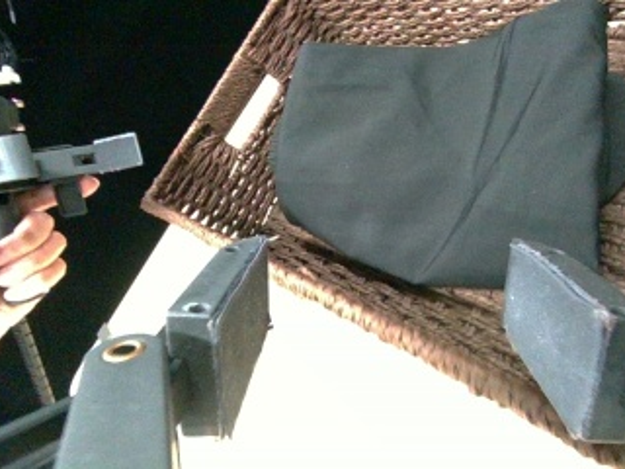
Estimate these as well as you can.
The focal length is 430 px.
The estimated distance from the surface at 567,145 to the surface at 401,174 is 11.9 cm.
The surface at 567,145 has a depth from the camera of 18.4 cm.
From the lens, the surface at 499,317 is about 23.4 cm away.
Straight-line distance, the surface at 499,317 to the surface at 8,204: 34.0 cm.
